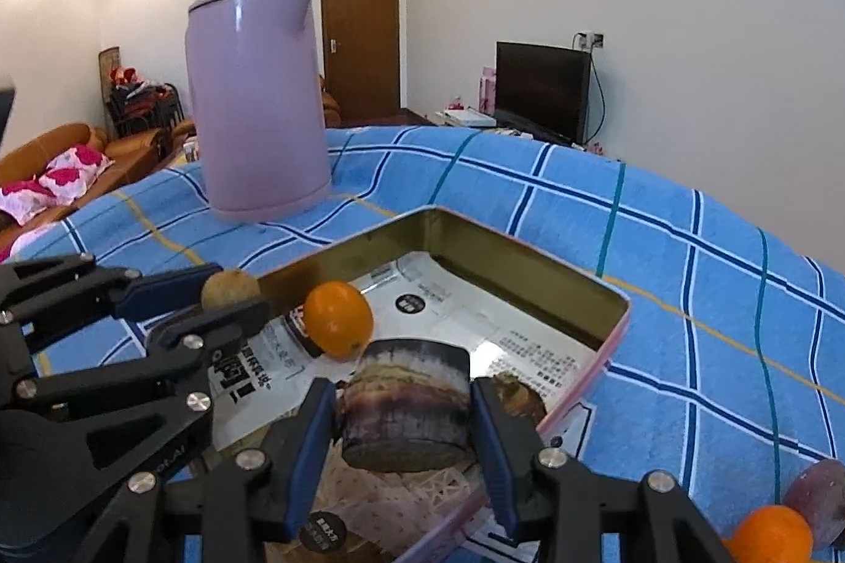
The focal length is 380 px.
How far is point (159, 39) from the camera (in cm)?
276.1
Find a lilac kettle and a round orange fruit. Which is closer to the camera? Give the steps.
Lilac kettle: pixel (251, 58), depth ≈ 25.6 cm
Round orange fruit: pixel (337, 313), depth ≈ 18.8 cm
Compare the depths: 18.8 < 25.6
Answer: round orange fruit
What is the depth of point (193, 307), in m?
0.155
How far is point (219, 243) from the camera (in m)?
0.303
